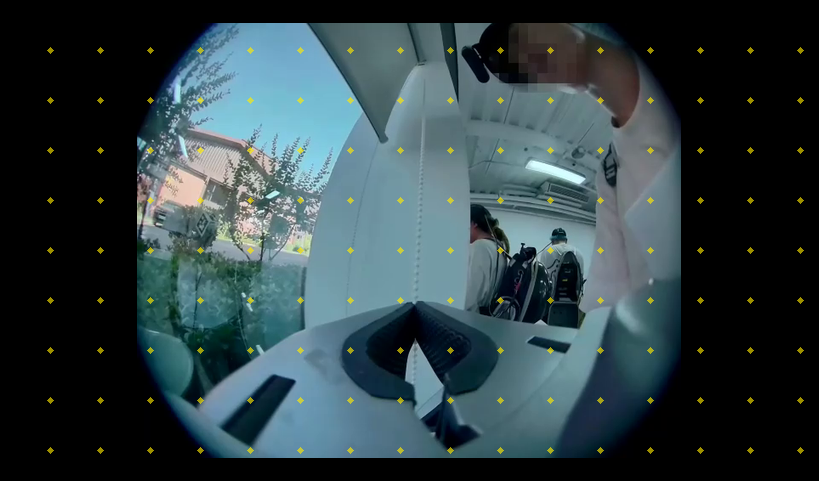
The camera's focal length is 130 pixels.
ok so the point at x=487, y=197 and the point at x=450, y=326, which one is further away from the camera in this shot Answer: The point at x=487, y=197.
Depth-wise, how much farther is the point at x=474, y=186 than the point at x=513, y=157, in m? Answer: Around 0.94m, I think.
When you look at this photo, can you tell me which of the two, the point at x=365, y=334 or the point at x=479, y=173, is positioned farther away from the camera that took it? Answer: It's the point at x=479, y=173.
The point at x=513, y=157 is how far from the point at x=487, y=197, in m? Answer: Estimated: 0.86m.
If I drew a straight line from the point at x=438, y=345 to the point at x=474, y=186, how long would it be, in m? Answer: They're about 2.89m apart.
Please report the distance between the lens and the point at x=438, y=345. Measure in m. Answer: 0.07m or so.
